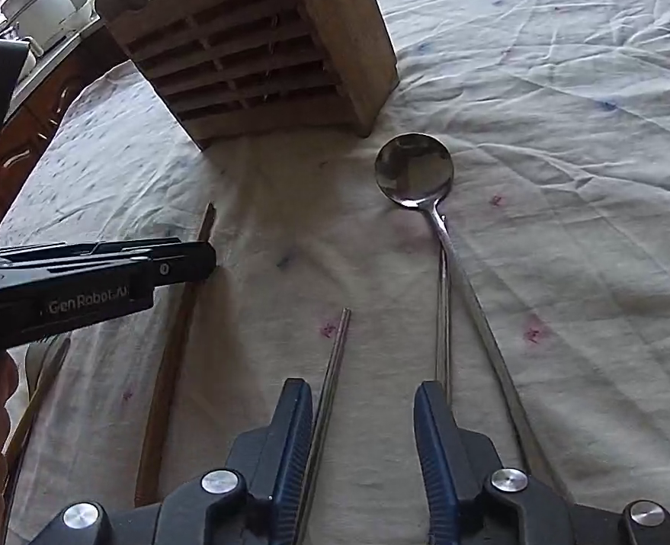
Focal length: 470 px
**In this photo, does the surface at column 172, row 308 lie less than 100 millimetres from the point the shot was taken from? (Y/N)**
N.

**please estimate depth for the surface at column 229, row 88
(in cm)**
26.3

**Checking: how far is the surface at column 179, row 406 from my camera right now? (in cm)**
18.8

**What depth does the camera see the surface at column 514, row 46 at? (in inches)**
9.7

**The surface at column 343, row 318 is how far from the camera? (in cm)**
17.8

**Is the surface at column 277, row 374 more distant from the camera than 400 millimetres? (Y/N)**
N.

